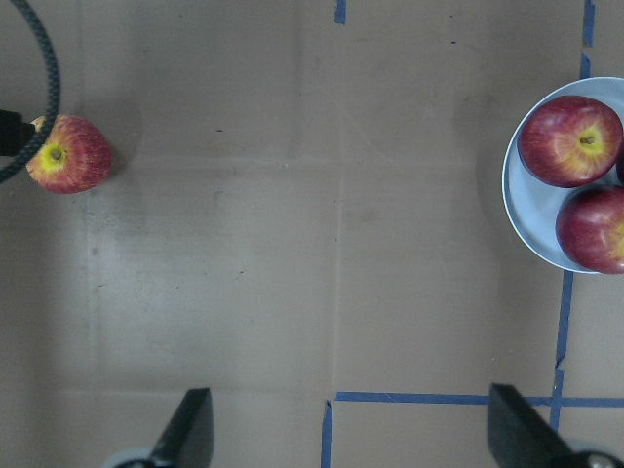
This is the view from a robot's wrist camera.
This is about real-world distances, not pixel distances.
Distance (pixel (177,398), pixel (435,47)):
439mm
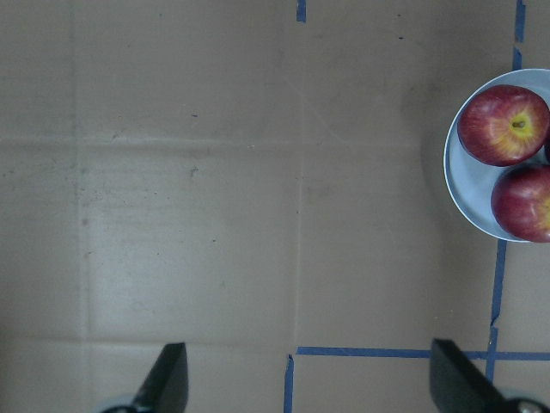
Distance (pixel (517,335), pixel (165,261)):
422mm
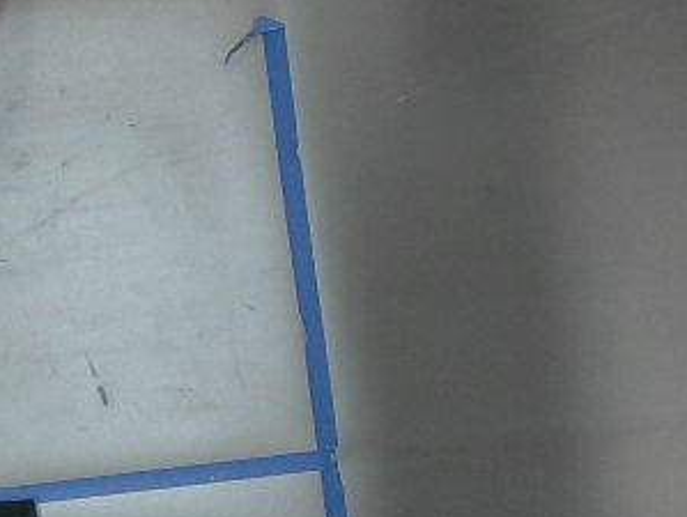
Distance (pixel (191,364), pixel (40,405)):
75mm
